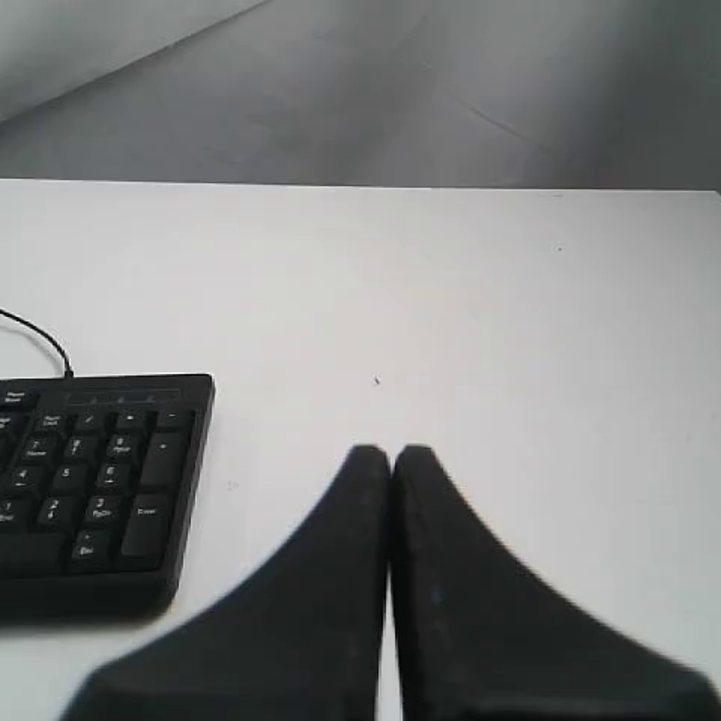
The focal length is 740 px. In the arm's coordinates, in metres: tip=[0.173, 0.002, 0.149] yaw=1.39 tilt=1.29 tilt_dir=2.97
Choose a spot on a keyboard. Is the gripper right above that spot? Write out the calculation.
Keyboard: pixel (68, 481)
Spot straight below the gripper: below the image
Gap right in the image ≈ -0.138 m
Gap up in the image ≈ 0.147 m
Image right, in the arm's axes = (cos(yaw), sin(yaw)) = (cos(1.39), sin(1.39)) = (0.180, 0.984)
Image up, in the arm's axes = (-sin(yaw), cos(yaw)) = (-0.984, 0.180)
Move = gap right × image right + gap up × image up = -0.138 × (0.180, 0.984) + 0.147 × (-0.984, 0.180) = (-0.169, -0.109) m
Goal = tip + move = (0.173, 0.002) + (-0.169, -0.109) = (0.004, -0.107) m
Length of the move = √((-0.169)² + (-0.109)²) = 0.201 m
Lined up (within 0.02 m)? 0.201 ≥ 0.02, so no
